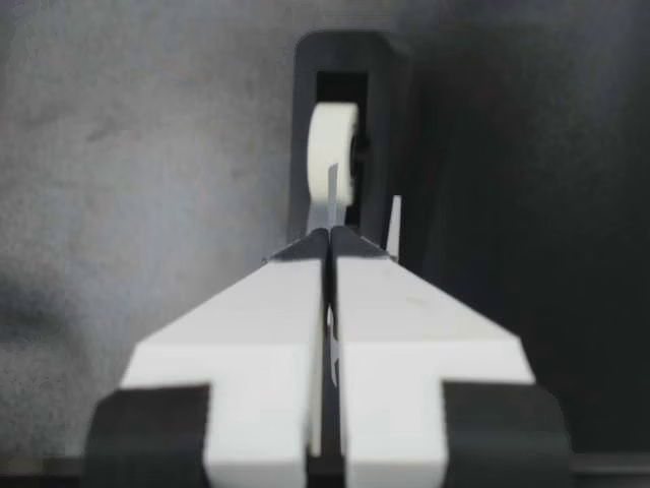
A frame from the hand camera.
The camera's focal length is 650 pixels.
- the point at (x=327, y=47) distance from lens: 33.9cm
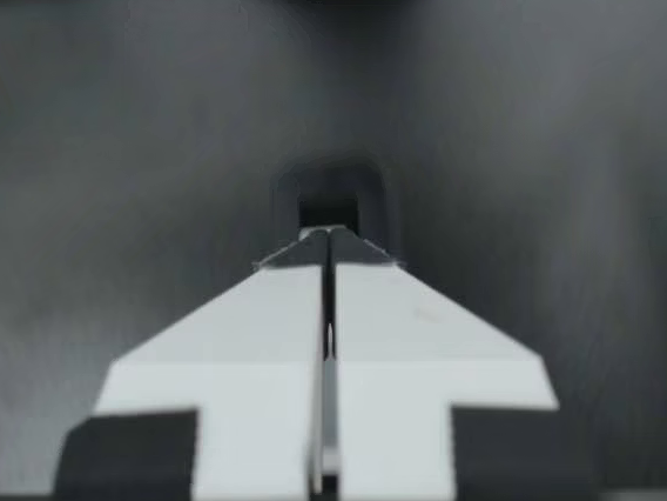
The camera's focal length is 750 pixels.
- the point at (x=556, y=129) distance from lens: 43.6cm
